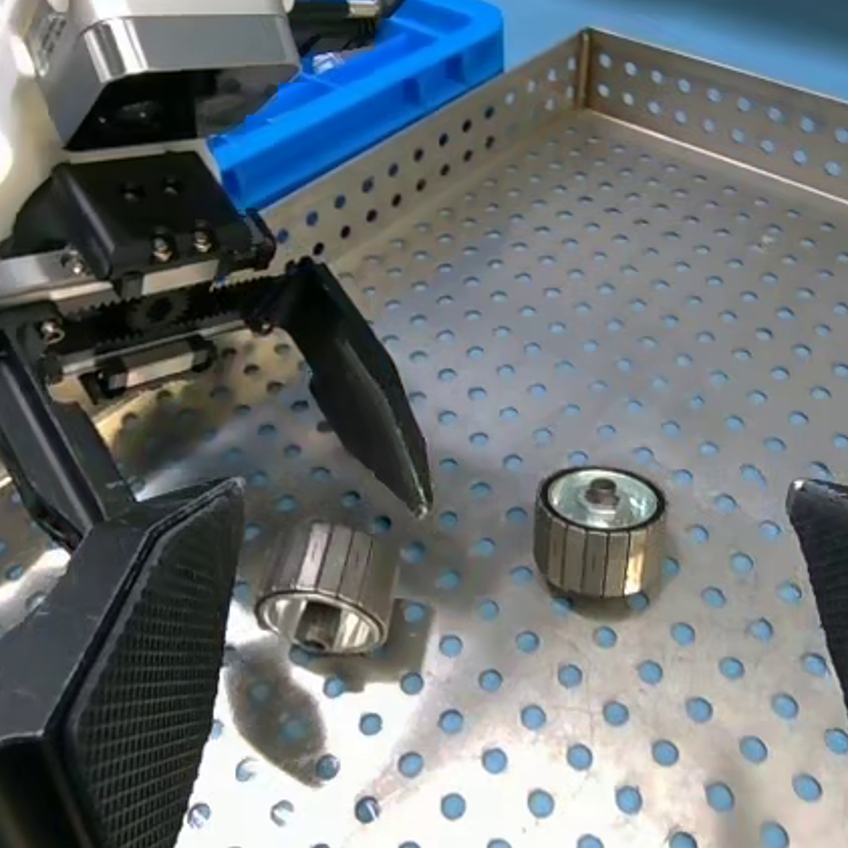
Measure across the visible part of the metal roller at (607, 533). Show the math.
Physical size ≈ 3.3 cm
Edge pixels: (534, 533), (661, 533)
Size in pixels = 661 - 534 = 127 px
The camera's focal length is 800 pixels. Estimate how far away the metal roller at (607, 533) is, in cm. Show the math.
Distance from the camera = focal length * physical size / size in pixels = 800 * 3.3 / 127 = 20.8 cm
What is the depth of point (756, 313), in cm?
28.9
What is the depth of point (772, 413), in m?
0.26
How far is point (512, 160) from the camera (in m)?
0.37
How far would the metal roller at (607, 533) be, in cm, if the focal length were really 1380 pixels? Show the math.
Distance from the camera = focal length * physical size / size in pixels = 1380 * 3.3 / 127 = 35.9 cm
